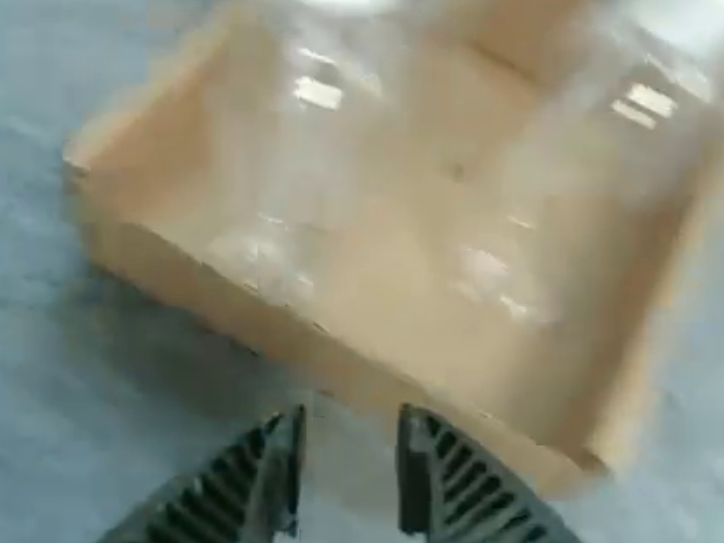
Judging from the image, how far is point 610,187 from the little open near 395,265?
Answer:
8.5 cm.
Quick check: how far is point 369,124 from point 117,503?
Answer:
14.3 cm.
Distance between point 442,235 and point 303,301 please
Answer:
5.1 cm.
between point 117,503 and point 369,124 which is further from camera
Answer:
Point 369,124.
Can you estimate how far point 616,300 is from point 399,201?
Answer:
7.5 cm.
